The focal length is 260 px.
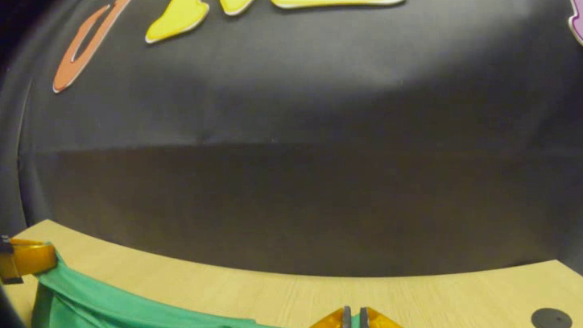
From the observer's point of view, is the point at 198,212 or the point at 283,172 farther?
the point at 198,212

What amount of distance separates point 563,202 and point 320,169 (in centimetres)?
31.9

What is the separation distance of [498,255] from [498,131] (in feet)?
0.640

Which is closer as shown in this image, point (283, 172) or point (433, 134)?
point (433, 134)

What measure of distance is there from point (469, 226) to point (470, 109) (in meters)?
0.153

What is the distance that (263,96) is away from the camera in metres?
0.244

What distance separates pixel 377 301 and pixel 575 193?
1.024 feet

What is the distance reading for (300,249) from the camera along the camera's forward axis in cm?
28.7

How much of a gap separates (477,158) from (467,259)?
0.158 meters

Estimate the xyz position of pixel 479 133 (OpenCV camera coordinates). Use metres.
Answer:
(0.179, -0.041, 0.202)

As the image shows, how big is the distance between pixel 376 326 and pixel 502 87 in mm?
262

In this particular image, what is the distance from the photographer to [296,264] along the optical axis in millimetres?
298

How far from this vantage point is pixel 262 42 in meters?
0.244

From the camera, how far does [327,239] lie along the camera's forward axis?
275 millimetres

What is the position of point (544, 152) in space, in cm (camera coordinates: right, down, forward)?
(27.2, -2.7, 18.2)

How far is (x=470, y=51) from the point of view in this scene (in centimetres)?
18.6

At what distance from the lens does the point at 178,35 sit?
27.4 cm

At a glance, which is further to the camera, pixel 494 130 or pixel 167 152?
pixel 167 152

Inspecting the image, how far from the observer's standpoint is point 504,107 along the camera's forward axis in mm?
187

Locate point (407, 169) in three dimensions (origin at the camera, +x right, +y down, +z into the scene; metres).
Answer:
(0.111, 0.005, 0.231)

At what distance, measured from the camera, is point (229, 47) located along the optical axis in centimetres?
25.4
